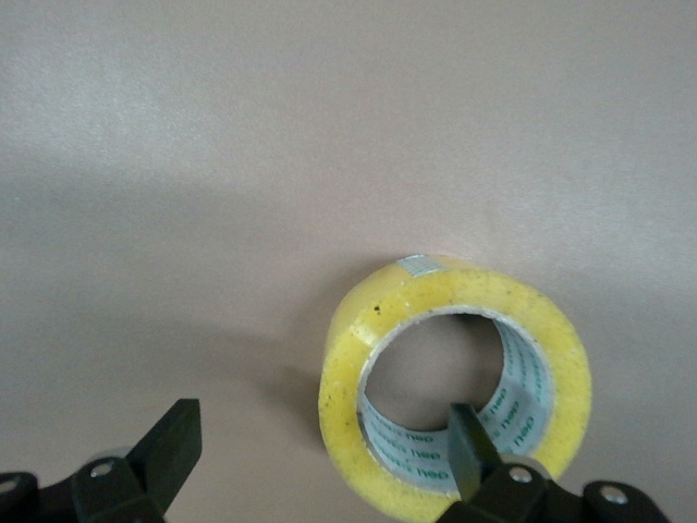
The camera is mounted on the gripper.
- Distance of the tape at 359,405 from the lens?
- The camera is 168 millimetres from the tape at 359,405.
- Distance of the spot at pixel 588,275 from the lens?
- The camera is 209 millimetres from the spot at pixel 588,275.
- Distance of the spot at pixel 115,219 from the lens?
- The camera is 201 millimetres from the spot at pixel 115,219.
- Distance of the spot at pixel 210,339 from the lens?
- The camera is 209 millimetres from the spot at pixel 210,339.
